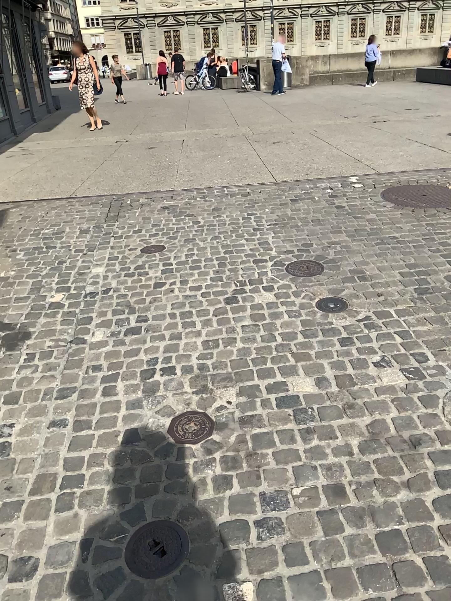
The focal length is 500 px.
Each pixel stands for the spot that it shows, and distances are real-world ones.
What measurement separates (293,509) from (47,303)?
2.10 meters

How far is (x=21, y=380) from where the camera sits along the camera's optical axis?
2467mm

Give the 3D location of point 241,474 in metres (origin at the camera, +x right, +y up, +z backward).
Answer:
(0.07, -0.68, -1.87)

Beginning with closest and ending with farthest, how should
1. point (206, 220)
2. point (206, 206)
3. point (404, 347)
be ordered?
point (404, 347), point (206, 220), point (206, 206)

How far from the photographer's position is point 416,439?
1.96 meters

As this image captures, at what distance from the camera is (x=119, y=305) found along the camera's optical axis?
309cm

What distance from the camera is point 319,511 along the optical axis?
170cm

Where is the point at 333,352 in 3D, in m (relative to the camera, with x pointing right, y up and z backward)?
(0.55, -0.29, -2.51)

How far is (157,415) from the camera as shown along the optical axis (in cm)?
220

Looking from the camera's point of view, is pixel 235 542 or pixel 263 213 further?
pixel 263 213

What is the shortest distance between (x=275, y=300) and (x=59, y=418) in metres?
1.40

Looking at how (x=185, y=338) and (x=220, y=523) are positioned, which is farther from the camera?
(x=185, y=338)

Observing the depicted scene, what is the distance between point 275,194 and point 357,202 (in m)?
0.79

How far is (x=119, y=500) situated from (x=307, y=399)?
90 centimetres

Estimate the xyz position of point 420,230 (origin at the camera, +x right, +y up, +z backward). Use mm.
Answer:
(1473, 480, -3762)

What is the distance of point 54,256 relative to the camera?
3793 mm

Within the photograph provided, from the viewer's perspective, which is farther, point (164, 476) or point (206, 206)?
point (206, 206)

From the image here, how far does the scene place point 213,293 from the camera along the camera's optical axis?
314 centimetres

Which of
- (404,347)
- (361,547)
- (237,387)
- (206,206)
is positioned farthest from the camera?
(206,206)

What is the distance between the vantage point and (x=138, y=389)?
2365mm

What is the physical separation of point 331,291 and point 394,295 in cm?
37

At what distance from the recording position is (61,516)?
1.77m

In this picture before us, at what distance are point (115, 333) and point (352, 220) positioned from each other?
2214mm
